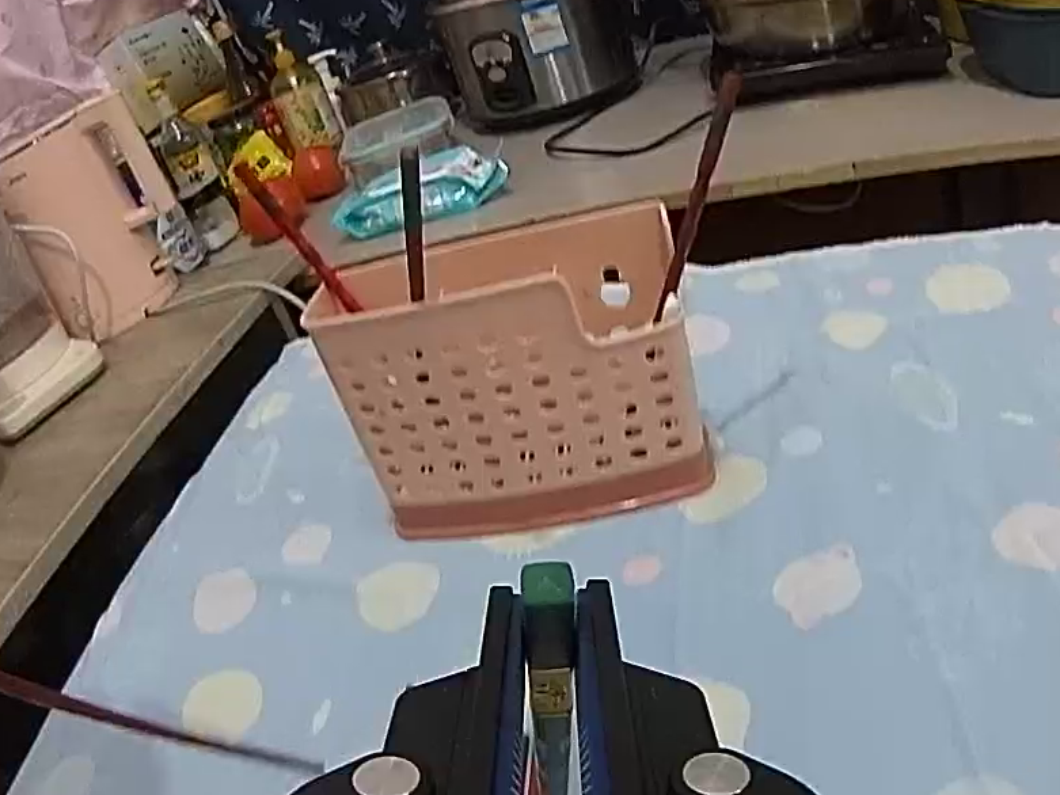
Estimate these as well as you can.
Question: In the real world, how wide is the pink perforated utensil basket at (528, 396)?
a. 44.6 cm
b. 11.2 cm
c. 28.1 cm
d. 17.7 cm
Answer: d

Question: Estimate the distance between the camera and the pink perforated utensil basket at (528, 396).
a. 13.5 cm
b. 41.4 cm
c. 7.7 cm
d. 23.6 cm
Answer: b

